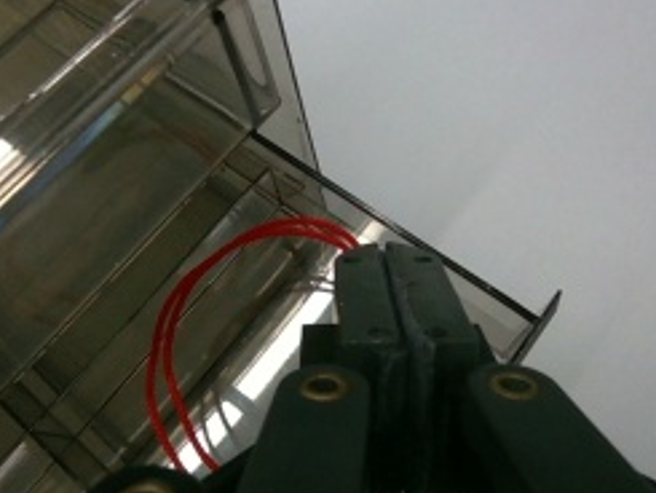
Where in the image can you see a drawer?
(491,296)

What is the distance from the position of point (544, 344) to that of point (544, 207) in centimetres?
4.5

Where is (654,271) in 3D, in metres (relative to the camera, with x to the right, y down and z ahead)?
(0.097, 0.008, 0.171)

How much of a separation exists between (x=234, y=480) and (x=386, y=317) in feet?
0.107

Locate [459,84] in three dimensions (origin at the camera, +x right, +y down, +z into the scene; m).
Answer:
(0.048, -0.059, 0.211)

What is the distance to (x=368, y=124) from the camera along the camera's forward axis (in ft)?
0.687

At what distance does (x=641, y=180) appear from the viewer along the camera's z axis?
185 mm

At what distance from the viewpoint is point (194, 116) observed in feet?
0.351

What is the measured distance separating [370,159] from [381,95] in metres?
0.029

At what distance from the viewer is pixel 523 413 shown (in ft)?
0.213

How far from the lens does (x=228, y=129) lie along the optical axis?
11.4cm

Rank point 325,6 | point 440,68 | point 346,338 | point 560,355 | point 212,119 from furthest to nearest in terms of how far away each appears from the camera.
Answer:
point 325,6 → point 440,68 → point 560,355 → point 212,119 → point 346,338

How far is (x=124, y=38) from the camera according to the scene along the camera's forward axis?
0.275ft

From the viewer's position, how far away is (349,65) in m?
0.224

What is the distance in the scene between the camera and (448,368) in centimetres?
7.8

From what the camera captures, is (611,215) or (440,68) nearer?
(611,215)

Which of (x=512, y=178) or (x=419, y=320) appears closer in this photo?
(x=419, y=320)
